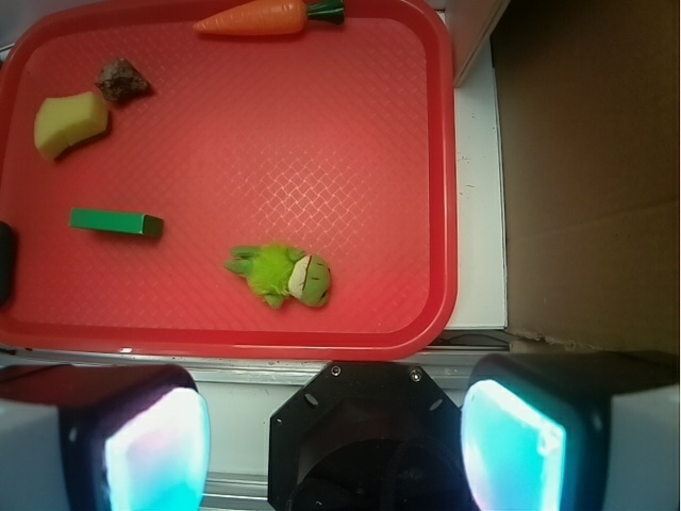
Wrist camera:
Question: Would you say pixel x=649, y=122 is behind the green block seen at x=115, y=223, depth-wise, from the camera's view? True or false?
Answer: false

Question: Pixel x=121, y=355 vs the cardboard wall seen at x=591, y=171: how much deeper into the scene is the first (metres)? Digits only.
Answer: 0.10

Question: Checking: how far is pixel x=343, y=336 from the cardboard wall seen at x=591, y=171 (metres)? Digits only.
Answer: 0.19

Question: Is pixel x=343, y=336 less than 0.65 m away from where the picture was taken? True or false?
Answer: true

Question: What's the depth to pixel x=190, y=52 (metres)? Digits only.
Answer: 0.30

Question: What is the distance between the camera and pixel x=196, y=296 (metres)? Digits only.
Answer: 0.29

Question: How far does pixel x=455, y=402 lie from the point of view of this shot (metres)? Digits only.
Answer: 0.27

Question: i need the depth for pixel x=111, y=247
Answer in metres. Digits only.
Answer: 0.29

